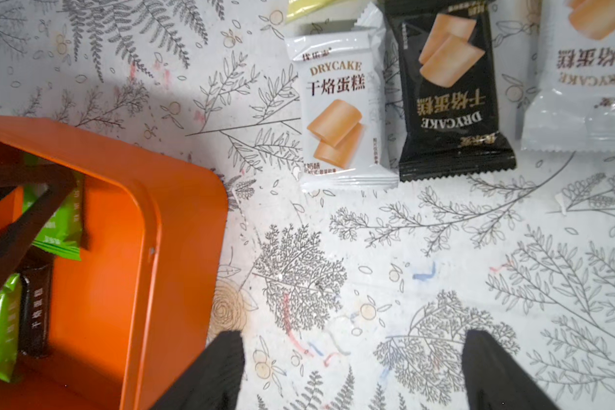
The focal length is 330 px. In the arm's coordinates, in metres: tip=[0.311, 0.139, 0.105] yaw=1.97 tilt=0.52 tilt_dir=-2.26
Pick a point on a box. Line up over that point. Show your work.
Box: pixel (104, 274)
Spot straight below the gripper: (396, 257)
Gap right in the image ≈ -0.209 m
Gap up in the image ≈ -0.028 m
Image right, in the arm's axes = (cos(yaw), sin(yaw)) = (cos(1.97), sin(1.97)) = (-0.389, 0.921)
Image up, in the arm's axes = (-sin(yaw), cos(yaw)) = (-0.921, -0.389)
Move = gap right × image right + gap up × image up = -0.209 × (-0.389, 0.921) + (-0.028) × (-0.921, -0.389) = (0.107, -0.182) m
Goal = tip + move = (0.311, 0.139) + (0.107, -0.182) = (0.418, -0.043) m
Length of the move = √(0.107² + (-0.182)²) = 0.211 m
Lined up before the move (within 0.02 m)? 0.211 ≥ 0.02, so no
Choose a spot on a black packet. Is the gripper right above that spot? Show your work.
Black packet: pixel (36, 304)
Spot straight below the gripper: (396, 257)
Gap right in the image ≈ -0.257 m
Gap up in the image ≈ -0.048 m
Image right, in the arm's axes = (cos(yaw), sin(yaw)) = (cos(1.97), sin(1.97)) = (-0.389, 0.921)
Image up, in the arm's axes = (-sin(yaw), cos(yaw)) = (-0.921, -0.389)
Move = gap right × image right + gap up × image up = -0.257 × (-0.389, 0.921) + (-0.048) × (-0.921, -0.389) = (0.144, -0.218) m
Goal = tip + move = (0.311, 0.139) + (0.144, -0.218) = (0.455, -0.079) m
Length of the move = √(0.144² + (-0.218)²) = 0.261 m
Lined up (within 0.02 m)? 0.261 ≥ 0.02, so no
